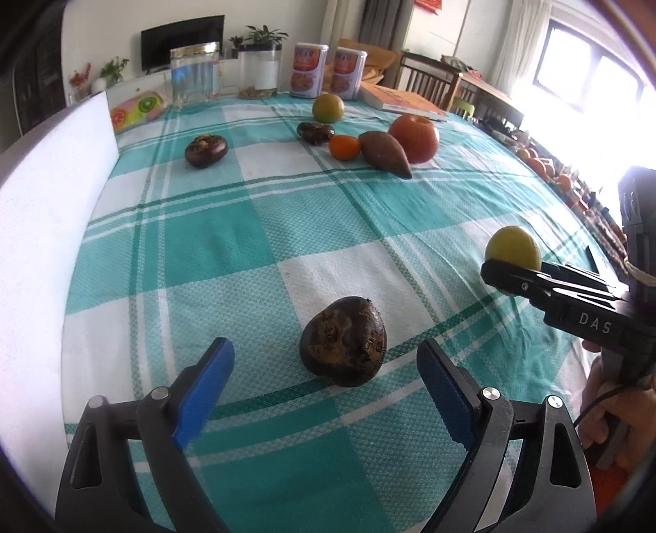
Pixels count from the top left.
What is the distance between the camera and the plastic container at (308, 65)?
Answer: 356 millimetres
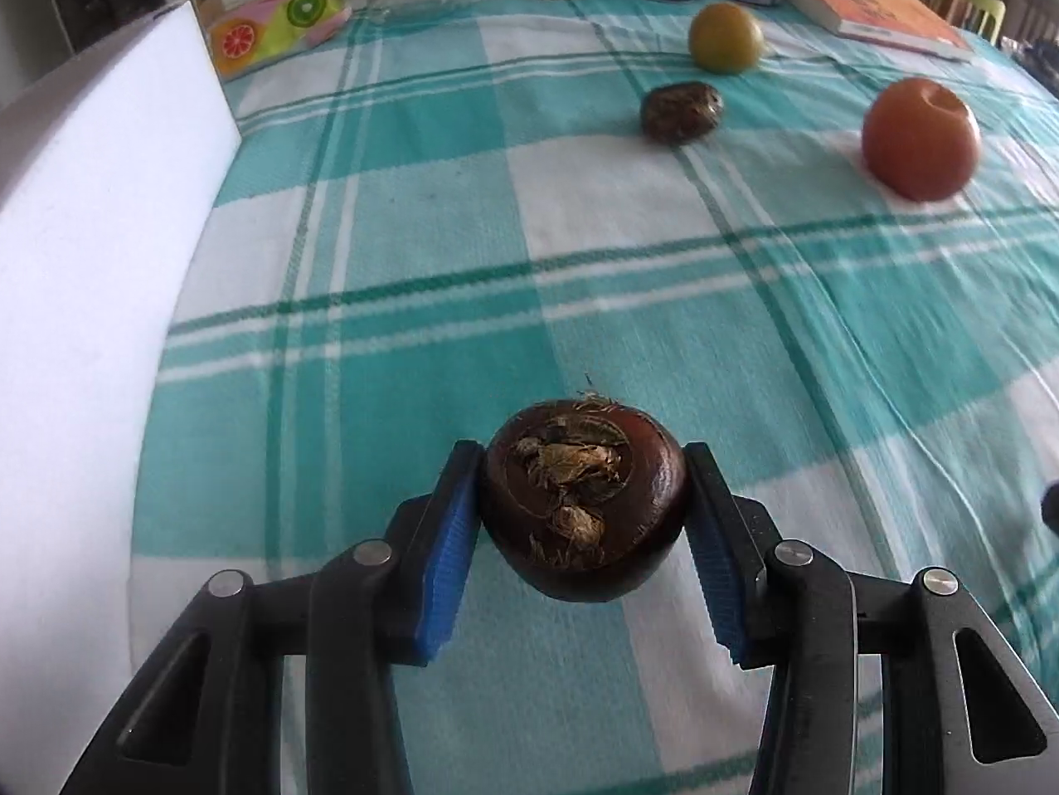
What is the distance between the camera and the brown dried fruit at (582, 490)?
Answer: 95 millimetres
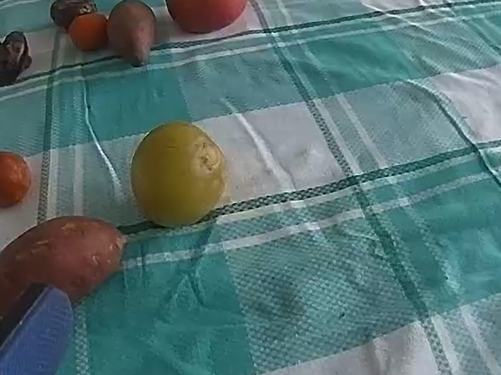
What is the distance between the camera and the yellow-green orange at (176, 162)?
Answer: 245 millimetres
